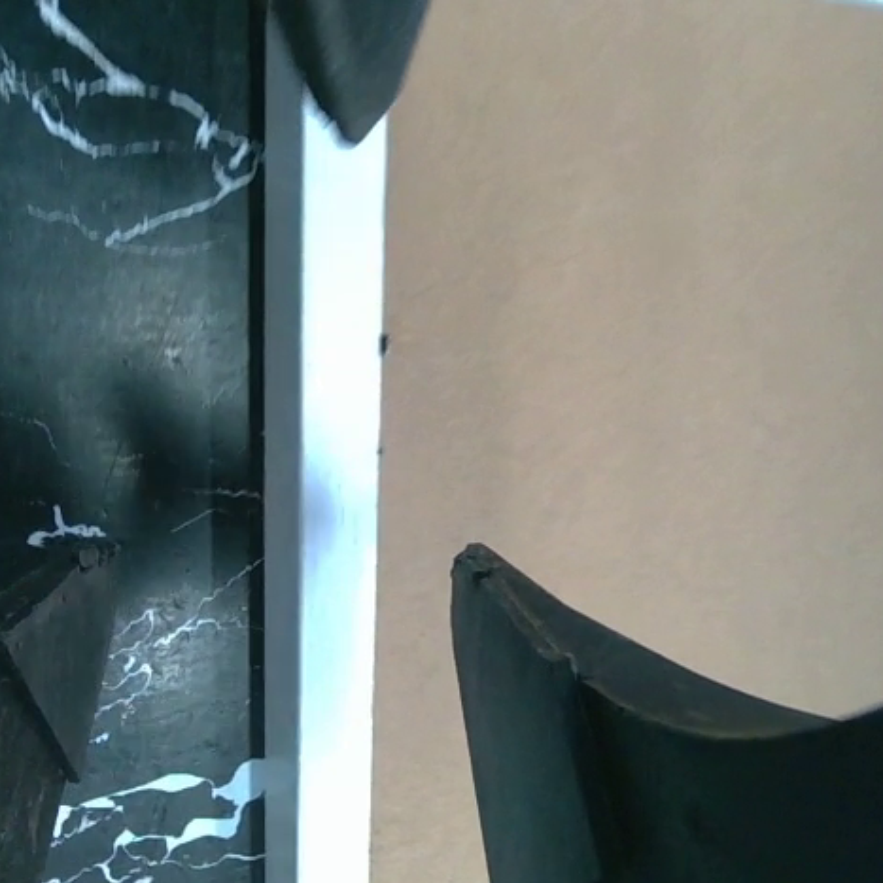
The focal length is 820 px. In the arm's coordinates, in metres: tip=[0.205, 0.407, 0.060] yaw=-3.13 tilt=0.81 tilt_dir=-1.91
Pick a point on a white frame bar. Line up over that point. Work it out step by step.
White frame bar: pixel (324, 184)
Spot straight below the gripper: (220, 515)
Error right in the image ≈ 0.021 m
Error up in the image ≈ 0.074 m
Image right, in the arm's axes = (cos(yaw), sin(yaw)) = (cos(-3.13), sin(-3.13)) = (-1.000, -0.012)
Image up, in the arm's axes = (-sin(yaw), cos(yaw)) = (0.012, -1.000)
Move = error right × image right + error up × image up = 0.021 × (-1.000, -0.012) + 0.074 × (0.012, -1.000) = (-0.020, -0.074) m
Goal = tip + move = (0.205, 0.407) + (-0.020, -0.074) = (0.185, 0.333) m
Distance to move = √((-0.020)² + (-0.074)²) = 0.077 m
Lined up to begin with (within 0.02 m)? 0.077 ≥ 0.02, so no
